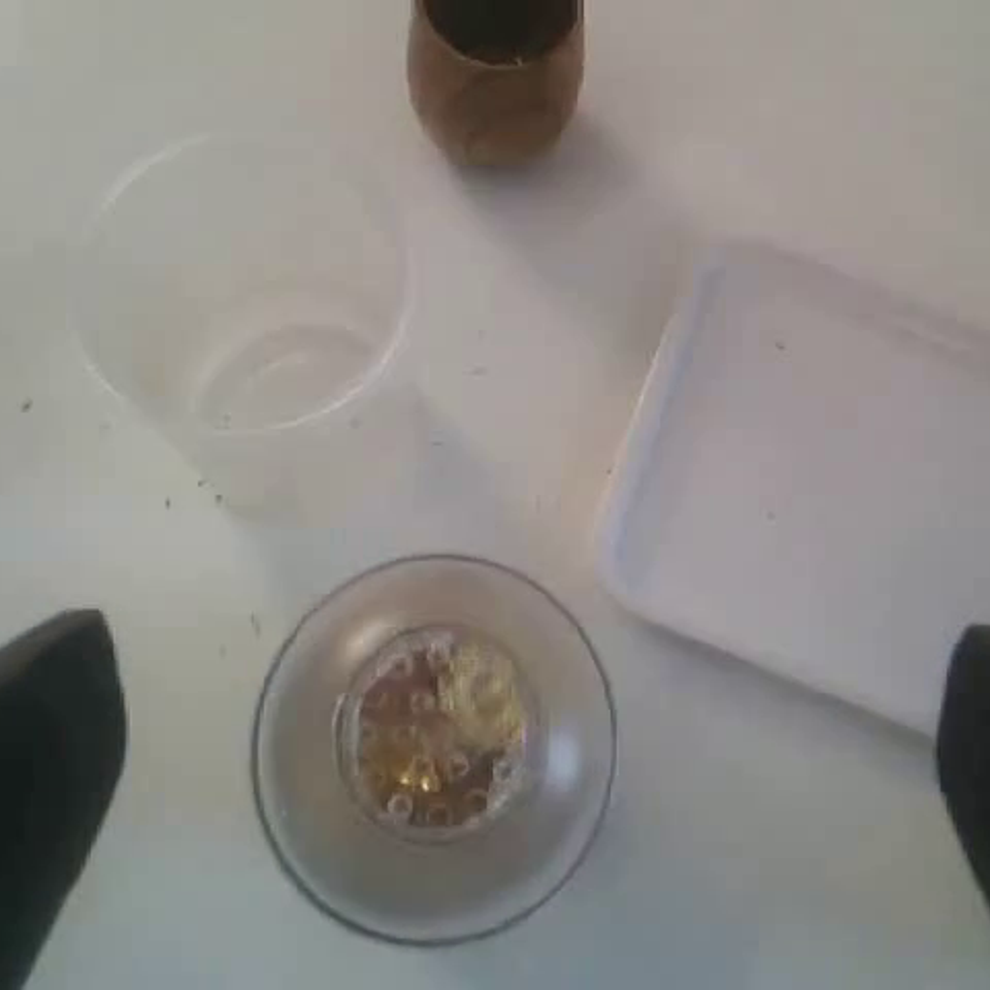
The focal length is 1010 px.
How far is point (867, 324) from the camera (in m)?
0.443
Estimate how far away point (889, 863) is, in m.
0.378
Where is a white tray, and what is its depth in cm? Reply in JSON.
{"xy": [861, 475], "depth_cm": 42.3}
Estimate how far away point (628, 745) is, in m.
0.385
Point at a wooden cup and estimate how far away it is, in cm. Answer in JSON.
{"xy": [493, 62], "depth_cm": 39.9}
